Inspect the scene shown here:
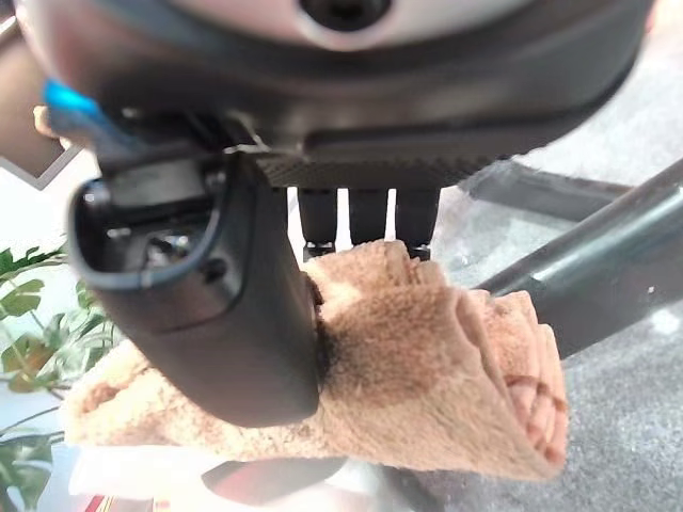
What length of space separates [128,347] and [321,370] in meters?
0.075

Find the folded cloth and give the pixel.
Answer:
[448, 373]

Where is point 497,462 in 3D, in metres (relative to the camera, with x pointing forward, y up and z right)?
(0.088, -0.054, 0.043)

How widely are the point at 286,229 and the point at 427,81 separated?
0.141 feet

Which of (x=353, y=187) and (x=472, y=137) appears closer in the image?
(x=472, y=137)

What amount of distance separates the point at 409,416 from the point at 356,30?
0.283 ft

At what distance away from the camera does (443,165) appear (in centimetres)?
7.4

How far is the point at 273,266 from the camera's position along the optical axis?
0.228 feet

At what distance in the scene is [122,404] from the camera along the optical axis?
104 millimetres

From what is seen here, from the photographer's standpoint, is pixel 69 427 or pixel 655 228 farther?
pixel 655 228

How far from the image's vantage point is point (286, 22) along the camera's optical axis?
0.043 m

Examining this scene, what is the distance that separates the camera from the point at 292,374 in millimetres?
79

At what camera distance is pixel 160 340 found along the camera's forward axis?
6.3 centimetres

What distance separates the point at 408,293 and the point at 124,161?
6.9 cm

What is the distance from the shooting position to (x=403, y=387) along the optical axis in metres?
0.084

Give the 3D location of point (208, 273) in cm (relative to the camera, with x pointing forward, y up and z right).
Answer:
(5.6, -0.1, -2.3)

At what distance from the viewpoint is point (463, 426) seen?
8.7 cm

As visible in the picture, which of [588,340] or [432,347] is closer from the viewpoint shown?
[432,347]
